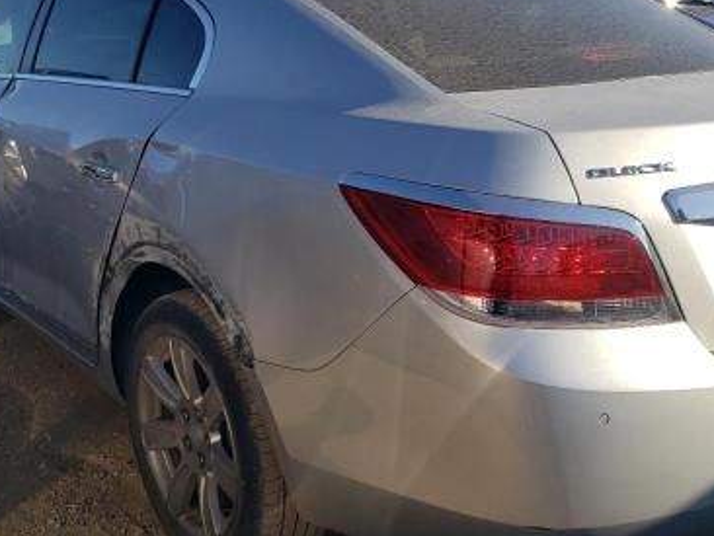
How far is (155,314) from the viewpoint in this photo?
2.70m

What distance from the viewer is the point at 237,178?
238cm

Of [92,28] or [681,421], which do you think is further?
[92,28]

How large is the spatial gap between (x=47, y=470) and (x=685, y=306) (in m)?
2.18

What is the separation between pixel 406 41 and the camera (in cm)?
247

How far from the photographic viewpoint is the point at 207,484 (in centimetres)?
268

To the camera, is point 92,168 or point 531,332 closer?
point 531,332

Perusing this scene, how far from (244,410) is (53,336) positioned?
1.22 metres

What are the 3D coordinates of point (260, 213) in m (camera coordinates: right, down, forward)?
(-0.21, -0.12, 2.29)

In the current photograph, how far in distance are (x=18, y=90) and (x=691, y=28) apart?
2.18 meters

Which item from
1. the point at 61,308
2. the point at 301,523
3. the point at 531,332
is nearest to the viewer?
the point at 531,332

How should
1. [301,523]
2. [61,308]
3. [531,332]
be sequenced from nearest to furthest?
[531,332]
[301,523]
[61,308]

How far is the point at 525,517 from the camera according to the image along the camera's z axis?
1.99m

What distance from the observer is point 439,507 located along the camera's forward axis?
208cm

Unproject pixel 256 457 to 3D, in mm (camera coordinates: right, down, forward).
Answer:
(-236, 445, 2432)

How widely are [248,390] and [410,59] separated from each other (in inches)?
33.3

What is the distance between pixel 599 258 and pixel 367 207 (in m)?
0.46

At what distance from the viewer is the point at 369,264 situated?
80.2 inches

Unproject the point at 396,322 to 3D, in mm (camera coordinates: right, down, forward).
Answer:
(77, 106, 2007)

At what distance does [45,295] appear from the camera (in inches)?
133

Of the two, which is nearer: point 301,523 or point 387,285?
point 387,285

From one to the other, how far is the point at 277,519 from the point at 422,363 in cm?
73

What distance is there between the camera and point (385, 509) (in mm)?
2172
